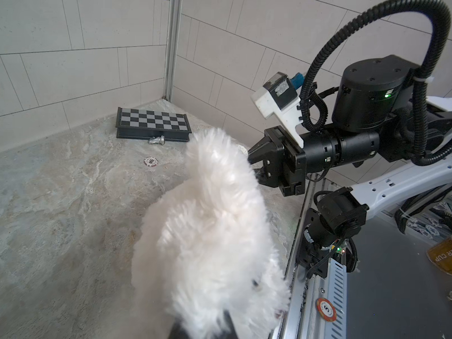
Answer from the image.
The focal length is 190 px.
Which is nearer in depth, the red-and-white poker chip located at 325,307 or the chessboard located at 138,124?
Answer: Closer: the red-and-white poker chip
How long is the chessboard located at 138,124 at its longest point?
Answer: It's 24.6 centimetres long.
